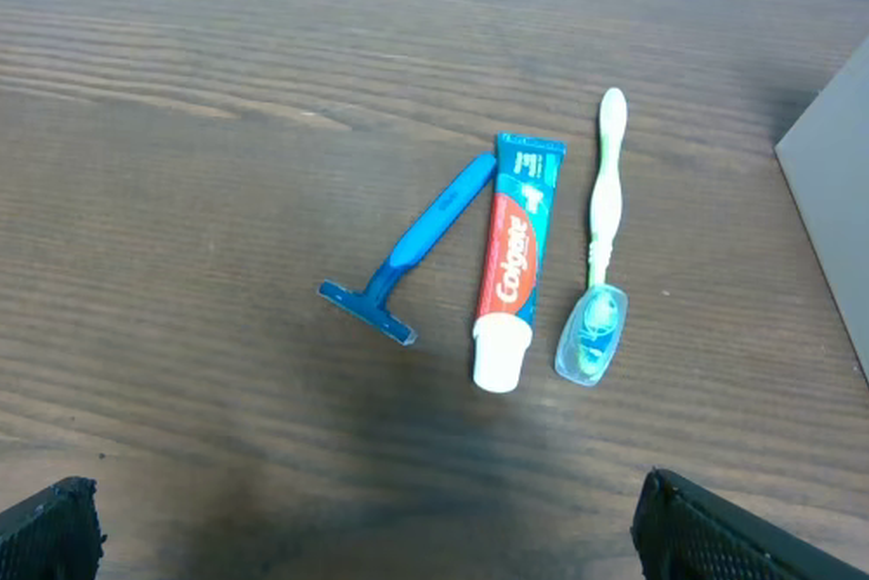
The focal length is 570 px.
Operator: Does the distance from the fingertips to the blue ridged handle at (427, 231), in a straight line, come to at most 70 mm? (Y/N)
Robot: N
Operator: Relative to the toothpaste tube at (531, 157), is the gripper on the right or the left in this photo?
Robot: left
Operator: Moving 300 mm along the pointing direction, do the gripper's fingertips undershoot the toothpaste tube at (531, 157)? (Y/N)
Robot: N
